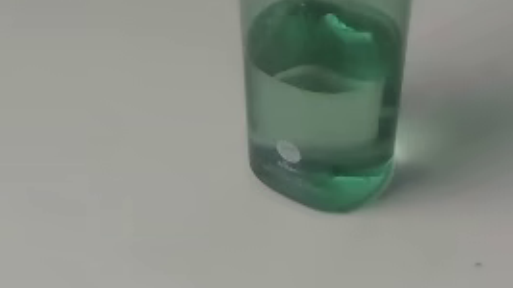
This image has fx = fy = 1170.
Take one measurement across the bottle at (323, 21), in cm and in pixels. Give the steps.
Actual size ≈ 6.4 cm
Endpoints: (243, 21), (408, 21)
Apparent size = 408 - 243 = 165 px
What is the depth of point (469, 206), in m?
0.503
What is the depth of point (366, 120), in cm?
47.5
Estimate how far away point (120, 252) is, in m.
0.500
